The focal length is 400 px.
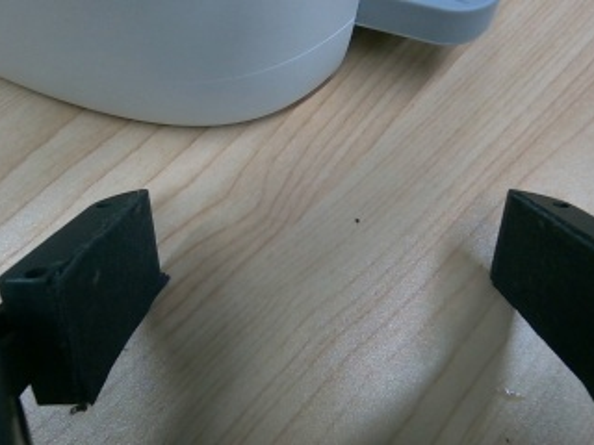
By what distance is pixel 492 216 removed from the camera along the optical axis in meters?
0.11

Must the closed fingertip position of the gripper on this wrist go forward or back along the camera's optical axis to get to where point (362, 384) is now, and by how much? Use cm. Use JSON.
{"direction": "back", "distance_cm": 2.3}

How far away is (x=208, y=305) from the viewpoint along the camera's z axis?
96mm

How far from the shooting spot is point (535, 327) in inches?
3.02

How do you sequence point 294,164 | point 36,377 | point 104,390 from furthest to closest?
point 294,164, point 104,390, point 36,377

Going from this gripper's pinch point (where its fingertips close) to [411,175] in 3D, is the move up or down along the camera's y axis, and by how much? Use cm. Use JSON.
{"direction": "up", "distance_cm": 2.0}

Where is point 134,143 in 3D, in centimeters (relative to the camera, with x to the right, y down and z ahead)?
(-4.6, -2.3, 11.4)

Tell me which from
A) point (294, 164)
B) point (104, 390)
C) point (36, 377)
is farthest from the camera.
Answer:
point (294, 164)

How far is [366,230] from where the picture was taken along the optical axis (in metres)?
0.10

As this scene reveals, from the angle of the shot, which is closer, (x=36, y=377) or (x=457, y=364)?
(x=36, y=377)

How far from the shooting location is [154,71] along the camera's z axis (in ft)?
0.31

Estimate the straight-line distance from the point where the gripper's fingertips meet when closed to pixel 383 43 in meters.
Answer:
0.07

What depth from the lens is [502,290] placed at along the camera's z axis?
9.6cm

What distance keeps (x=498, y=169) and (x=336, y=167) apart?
46mm

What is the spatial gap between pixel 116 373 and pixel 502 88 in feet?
0.44

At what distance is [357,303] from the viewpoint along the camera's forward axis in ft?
0.32

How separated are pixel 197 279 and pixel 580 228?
79 millimetres

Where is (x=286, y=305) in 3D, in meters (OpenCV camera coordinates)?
(-0.002, 0.020, 0.097)

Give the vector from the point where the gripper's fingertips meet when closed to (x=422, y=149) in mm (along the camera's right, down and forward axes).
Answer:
(25, -27, 3)

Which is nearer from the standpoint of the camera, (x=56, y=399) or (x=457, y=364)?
(x=56, y=399)

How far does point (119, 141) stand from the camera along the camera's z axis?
11.5 cm

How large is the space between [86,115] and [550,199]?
0.401ft

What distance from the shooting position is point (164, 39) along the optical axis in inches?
3.41

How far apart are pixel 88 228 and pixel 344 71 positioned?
9.0 cm

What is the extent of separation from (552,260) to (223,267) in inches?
2.76

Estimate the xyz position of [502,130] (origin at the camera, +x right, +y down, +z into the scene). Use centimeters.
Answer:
(6.1, -2.7, 11.8)

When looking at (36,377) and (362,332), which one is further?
(362,332)
